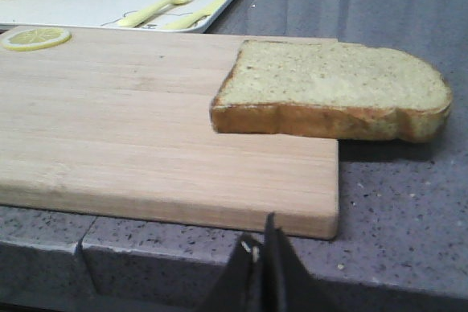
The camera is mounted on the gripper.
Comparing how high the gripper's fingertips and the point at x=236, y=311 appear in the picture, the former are higher.
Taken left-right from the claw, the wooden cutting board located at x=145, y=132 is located 6.9 centimetres left.
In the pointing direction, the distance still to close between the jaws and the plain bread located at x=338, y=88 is 14.7 centimetres.
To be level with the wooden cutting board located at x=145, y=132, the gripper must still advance 13.0 centimetres.
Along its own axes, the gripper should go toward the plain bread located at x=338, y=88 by 4.7 centimetres right and 2.3 centimetres up.
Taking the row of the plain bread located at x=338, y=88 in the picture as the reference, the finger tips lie below it.
